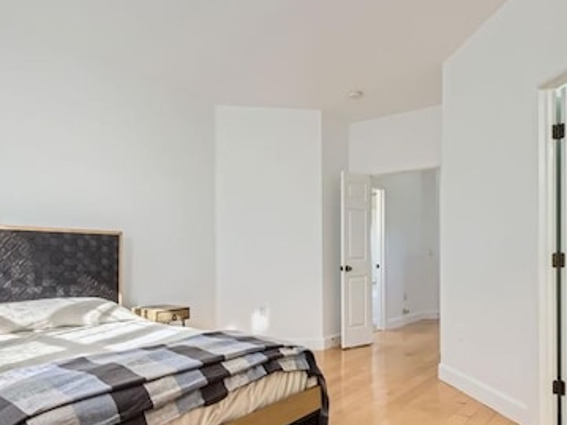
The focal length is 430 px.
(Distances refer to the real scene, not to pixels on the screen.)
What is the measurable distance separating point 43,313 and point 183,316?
1175 millimetres

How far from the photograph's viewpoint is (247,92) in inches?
170

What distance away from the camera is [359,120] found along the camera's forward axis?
5230 mm

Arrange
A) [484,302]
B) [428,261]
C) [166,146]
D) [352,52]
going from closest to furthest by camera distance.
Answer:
[484,302]
[352,52]
[166,146]
[428,261]

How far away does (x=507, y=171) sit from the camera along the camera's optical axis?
2.75 meters

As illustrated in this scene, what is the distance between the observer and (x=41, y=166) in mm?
3325

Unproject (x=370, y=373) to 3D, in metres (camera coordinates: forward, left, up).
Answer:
(3.66, -0.78, -1.45)

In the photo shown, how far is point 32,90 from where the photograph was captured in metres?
3.32

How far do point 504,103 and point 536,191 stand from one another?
0.68 metres

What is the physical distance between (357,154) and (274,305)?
6.93ft

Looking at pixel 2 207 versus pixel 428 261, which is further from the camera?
pixel 428 261

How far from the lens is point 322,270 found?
15.4 ft

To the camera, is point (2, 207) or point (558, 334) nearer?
point (558, 334)

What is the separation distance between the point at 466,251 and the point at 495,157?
0.71 meters

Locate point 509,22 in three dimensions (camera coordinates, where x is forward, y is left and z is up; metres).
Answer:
(2.83, -1.43, 1.18)

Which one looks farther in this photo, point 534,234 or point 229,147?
point 229,147

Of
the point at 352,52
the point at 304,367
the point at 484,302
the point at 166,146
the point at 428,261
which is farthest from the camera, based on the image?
the point at 428,261

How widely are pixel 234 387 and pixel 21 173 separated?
2.43m

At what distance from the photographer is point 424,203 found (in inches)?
284

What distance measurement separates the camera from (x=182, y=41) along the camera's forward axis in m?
3.38

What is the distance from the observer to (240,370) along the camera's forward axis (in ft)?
6.29

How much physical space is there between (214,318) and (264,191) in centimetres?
144

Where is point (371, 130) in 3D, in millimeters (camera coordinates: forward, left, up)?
(5184, -1054, 947)
